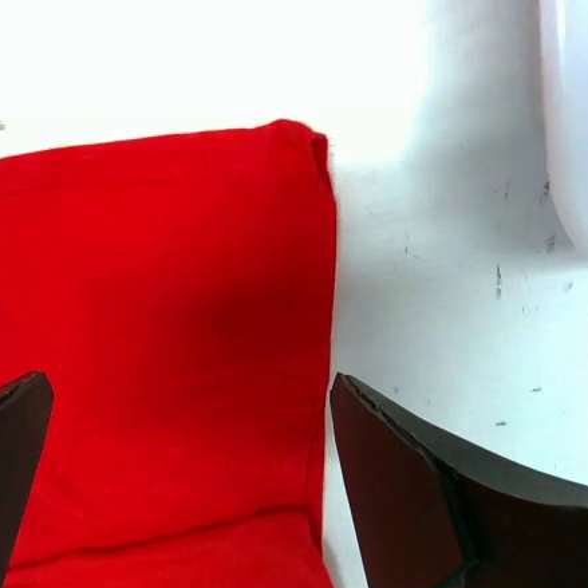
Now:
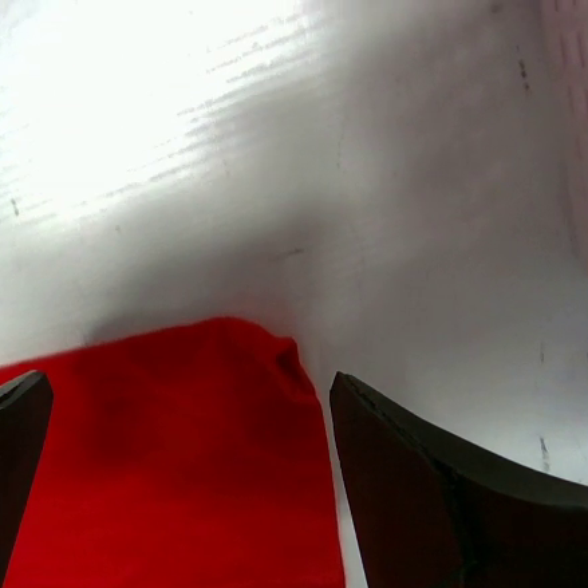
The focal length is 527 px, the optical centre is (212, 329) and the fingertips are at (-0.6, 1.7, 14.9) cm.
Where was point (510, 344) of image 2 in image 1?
[485, 180]
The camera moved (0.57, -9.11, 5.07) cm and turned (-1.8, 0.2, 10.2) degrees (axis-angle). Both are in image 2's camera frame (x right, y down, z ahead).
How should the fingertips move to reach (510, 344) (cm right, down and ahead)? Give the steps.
In image 1: (485, 180)
Lens distortion: small
Without the rotation = (485, 180) rotated by (1.8, -0.2, -10.2) degrees = (453, 116)
Parallax in y = 116 - 344 = -228 px
Pixels from centre = 116 - 329 = -213 px
Depth = (focal length * move down - pixels from centre * move ahead) / parallax = (527 * (-9.11) - (-213) * 5.07) / (-228) = (-4800.97 - (-1079.91)) / (-228) = -3721.06 / (-228) = 16.3 cm
Right of the camera: about 9.4 cm
Down from the camera: about 0.5 cm
Offset = (right, down, depth) - fingertips = (9.4, 0.5, 16.3) - (-0.6, 1.7, 14.9) = (10.0, -1.2, 1.4) cm
Between the fingers? no
